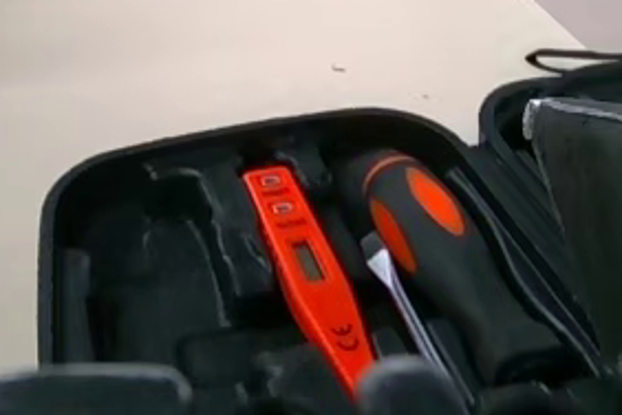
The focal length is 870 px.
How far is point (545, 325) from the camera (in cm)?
23.4
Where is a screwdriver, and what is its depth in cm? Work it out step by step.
Pixel: (440, 250)
Endpoints: (417, 290), (485, 241)
Size in pixels = √((485 − 417)² + (290 − 241)²) = 84 px
Actual size ≈ 2.5 cm
Distance from the camera = focal length × actual size ÷ size in pixels = 870 × 2.5 ÷ 84 = 25.9 cm
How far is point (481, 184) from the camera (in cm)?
27.3
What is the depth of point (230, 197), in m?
0.279
